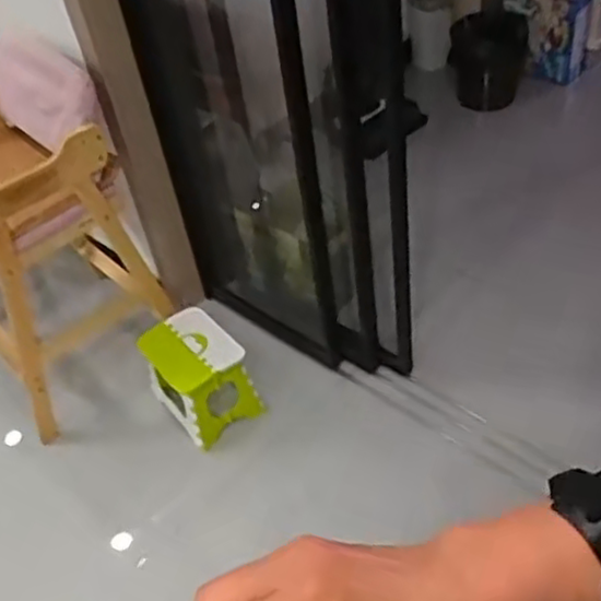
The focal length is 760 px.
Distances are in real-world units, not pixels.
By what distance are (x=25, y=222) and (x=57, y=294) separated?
2.940ft

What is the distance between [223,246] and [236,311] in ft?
0.718

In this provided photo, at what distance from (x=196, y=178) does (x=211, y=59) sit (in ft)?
1.103

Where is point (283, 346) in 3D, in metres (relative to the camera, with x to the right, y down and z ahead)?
(-0.042, 0.118, 1.924)

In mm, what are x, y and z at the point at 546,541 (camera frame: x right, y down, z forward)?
(116, 113, 352)

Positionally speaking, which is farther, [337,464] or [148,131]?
[148,131]

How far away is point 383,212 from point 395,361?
0.376m

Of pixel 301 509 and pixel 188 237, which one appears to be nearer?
pixel 301 509

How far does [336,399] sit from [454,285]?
531 millimetres

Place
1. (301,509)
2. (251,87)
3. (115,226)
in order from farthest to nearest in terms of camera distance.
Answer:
(251,87) → (115,226) → (301,509)

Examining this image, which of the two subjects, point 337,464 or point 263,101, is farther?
point 263,101

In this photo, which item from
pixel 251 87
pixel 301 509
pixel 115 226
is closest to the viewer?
pixel 301 509

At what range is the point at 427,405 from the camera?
181.7 cm

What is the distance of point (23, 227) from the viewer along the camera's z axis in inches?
61.68

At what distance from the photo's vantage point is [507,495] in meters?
1.587

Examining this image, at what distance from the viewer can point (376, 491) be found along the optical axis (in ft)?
5.015

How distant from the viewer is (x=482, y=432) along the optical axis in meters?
1.732

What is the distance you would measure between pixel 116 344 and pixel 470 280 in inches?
39.06

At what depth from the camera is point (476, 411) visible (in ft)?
5.798

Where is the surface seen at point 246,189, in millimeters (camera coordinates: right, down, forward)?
(-149, -306, 2135)

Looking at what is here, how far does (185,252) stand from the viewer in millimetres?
2027

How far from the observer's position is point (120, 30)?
1.678 metres

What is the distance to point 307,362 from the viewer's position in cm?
191.1
